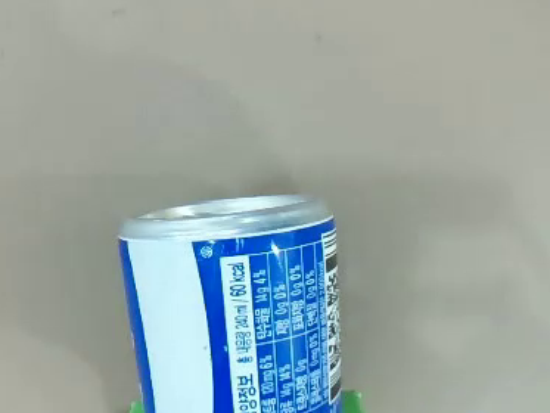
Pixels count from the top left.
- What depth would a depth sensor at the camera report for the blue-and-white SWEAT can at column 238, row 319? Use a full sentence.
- The distance from the camera to the blue-and-white SWEAT can at column 238, row 319 is 95 millimeters.
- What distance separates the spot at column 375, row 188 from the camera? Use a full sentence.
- The estimated depth of the spot at column 375, row 188 from the camera is 146 millimeters.
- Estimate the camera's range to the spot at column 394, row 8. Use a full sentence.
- From the lens, the spot at column 394, row 8 is about 141 millimeters away.
